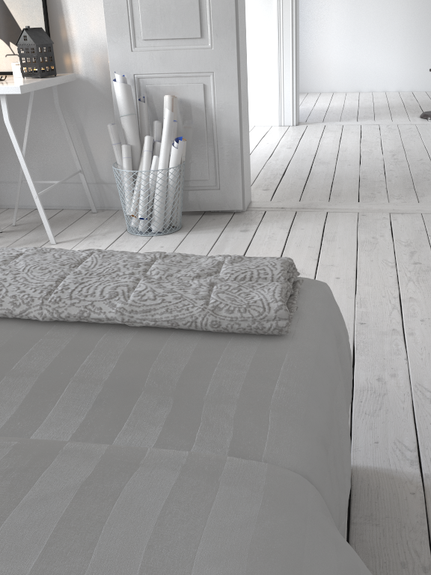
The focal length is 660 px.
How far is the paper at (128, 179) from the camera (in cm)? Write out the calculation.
Endpoints: (124, 144), (130, 214)
Physical span: about 36.8 cm
Span in the image = sqrt((130 - 124)^2 + (214 - 144)^2) = 70 px
Distance from the camera = focal length * physical span / span in the image = 660 * 36.8 / 70 = 347.0 cm
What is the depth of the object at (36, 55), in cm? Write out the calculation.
Endpoints: (36, 27), (36, 77)
Physical span: about 25.5 cm
Span in the image = 77 - 27 = 50 px
Distance from the camera = focal length * physical span / span in the image = 660 * 25.5 / 50 = 336.6 cm
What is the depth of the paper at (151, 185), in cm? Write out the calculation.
Endpoints: (153, 156), (143, 233)
Physical span: about 40.5 cm
Span in the image = sqrt((153 - 143)^2 + (233 - 156)^2) = 78 px
Distance from the camera = focal length * physical span / span in the image = 660 * 40.5 / 78 = 342.7 cm
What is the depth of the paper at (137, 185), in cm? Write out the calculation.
Endpoints: (140, 156), (135, 220)
Physical span: about 33.3 cm
Span in the image = sqrt((140 - 135)^2 + (220 - 156)^2) = 64 px
Distance from the camera = focal length * physical span / span in the image = 660 * 33.3 / 64 = 343.4 cm
